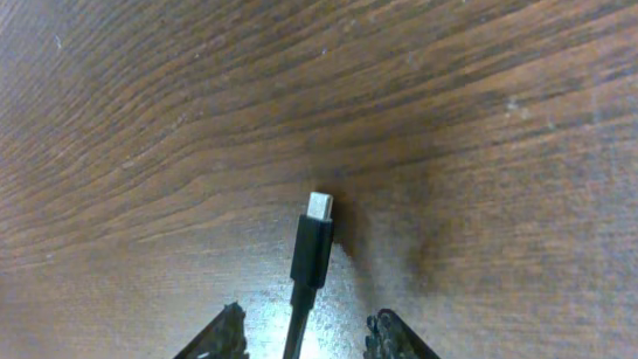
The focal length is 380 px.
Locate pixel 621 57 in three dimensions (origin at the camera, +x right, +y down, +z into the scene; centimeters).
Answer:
(5.3, -2.1, 6.7)

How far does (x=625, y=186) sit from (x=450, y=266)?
4.0 centimetres

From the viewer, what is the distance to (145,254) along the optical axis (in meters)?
0.17

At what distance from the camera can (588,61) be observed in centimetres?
7.0

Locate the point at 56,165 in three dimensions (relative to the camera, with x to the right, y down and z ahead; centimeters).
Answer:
(-13.0, -0.7, 18.5)

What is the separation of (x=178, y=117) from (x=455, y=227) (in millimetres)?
95

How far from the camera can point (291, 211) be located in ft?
0.38

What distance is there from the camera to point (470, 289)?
9.5 centimetres

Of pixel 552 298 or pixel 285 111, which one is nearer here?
pixel 552 298

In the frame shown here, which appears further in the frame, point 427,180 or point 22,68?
point 22,68

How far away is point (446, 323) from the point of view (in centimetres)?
10.1

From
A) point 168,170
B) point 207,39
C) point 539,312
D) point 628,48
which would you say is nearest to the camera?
point 628,48

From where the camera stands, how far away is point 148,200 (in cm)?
15.3

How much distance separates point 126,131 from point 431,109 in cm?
11.8

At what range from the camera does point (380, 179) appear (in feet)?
0.32

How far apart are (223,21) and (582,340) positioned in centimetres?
12.1

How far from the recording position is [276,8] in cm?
9.8

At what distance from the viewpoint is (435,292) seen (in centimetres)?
10.0

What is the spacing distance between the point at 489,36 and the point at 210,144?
0.09 metres

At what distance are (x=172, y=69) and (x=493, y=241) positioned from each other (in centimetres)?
10.8

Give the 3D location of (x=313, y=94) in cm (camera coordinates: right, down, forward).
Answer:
(-0.1, -2.2, 10.0)

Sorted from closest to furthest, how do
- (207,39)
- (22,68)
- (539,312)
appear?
(539,312), (207,39), (22,68)

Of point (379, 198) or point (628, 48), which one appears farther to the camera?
point (379, 198)
